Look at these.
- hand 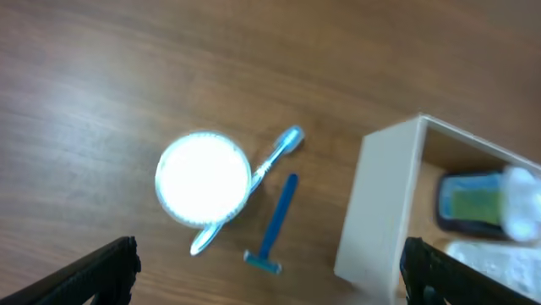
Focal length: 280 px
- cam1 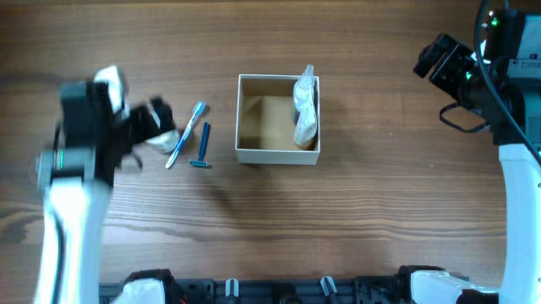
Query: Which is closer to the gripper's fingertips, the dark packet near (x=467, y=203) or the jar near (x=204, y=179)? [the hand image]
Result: The jar
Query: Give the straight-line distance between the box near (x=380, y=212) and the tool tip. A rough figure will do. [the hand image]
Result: Around 225 millimeters
